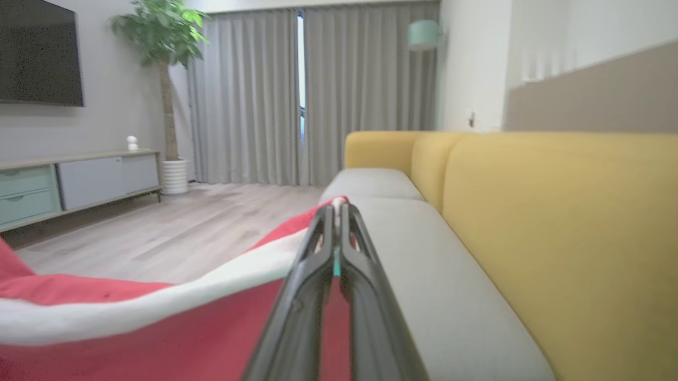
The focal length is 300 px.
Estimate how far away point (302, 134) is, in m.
3.572
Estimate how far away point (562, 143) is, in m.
0.607
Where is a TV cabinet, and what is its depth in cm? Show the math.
Position in the image: (51, 184)
Edge pixels: (53, 157), (59, 215)
Apparent span = sqrt((59 - 53)^2 + (215 - 157)^2) = 58 px
Real span: about 37.3 cm
Distance = focal length * real span / apparent span = 300 * 37.3 / 58 = 192.9 cm
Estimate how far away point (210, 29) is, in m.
3.488
